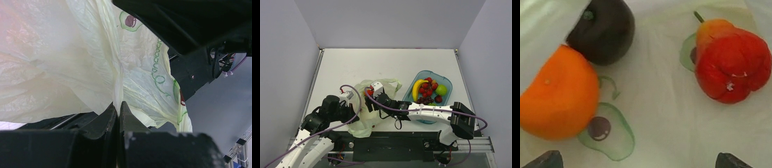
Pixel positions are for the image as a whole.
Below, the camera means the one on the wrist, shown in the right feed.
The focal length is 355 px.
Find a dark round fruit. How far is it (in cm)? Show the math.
Location: (603, 25)
Opposite edges: (587, 58), (624, 2)
Apparent size = √((624 − 587)² + (58 − 2)²) = 67 px
Physical size ≈ 5.7 cm
Distance = focal length × physical size / apparent size = 355 × 5.7 / 67 = 30.2 cm
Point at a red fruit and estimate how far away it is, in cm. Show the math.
Location: (732, 64)
Opposite edges: (700, 86), (765, 42)
Apparent size = √((765 − 700)² + (86 − 42)²) = 78 px
Physical size ≈ 6.3 cm
Distance = focal length × physical size / apparent size = 355 × 6.3 / 78 = 28.7 cm
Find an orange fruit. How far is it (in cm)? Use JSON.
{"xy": [556, 94], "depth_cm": 26.9}
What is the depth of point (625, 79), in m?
0.325
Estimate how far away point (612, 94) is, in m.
0.323
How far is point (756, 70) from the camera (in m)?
0.281
